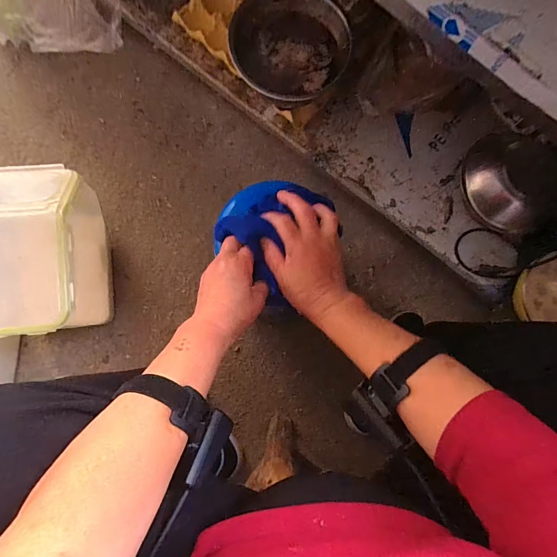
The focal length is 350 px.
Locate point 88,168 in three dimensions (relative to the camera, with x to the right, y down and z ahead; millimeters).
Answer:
(-356, -204, 685)

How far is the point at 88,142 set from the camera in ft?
2.289

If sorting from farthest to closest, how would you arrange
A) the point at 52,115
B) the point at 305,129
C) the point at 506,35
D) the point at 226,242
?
the point at 52,115 > the point at 305,129 > the point at 226,242 > the point at 506,35

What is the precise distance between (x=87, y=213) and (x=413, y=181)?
0.550 metres

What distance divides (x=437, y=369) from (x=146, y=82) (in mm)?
732

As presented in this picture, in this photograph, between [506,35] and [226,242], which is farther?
[226,242]

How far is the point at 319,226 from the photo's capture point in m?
0.412

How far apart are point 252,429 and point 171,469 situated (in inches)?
15.78

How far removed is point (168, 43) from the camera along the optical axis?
0.649 m

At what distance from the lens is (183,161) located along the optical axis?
2.335ft

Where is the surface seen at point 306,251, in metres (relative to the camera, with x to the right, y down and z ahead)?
(0.031, -0.029, 0.391)

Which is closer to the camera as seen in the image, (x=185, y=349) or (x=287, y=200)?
(x=185, y=349)

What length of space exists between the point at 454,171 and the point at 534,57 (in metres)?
0.348

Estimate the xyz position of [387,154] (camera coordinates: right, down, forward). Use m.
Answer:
(0.194, -0.217, 0.638)

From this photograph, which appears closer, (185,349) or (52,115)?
(185,349)

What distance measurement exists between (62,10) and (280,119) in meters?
0.372

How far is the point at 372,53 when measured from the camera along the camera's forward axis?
22.99 inches

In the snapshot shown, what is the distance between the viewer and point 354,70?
0.596 m

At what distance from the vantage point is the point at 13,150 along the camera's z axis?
683 millimetres

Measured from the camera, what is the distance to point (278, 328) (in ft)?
2.231

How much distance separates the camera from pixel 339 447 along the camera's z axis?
2.047ft

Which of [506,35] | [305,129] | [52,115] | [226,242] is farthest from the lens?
[52,115]

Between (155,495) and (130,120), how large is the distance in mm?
677
